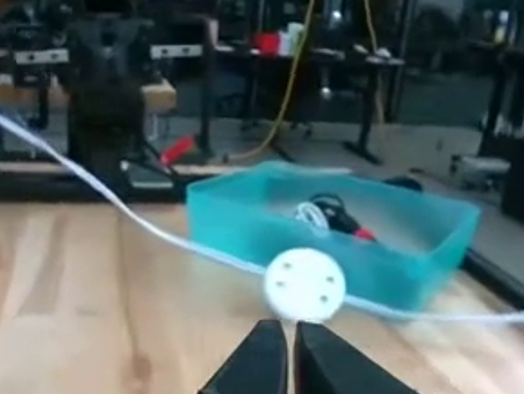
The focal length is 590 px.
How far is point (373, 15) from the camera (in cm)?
451.7
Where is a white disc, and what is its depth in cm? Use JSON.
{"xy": [306, 290], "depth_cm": 49.2}
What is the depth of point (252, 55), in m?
4.267
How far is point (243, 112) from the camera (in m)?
4.608
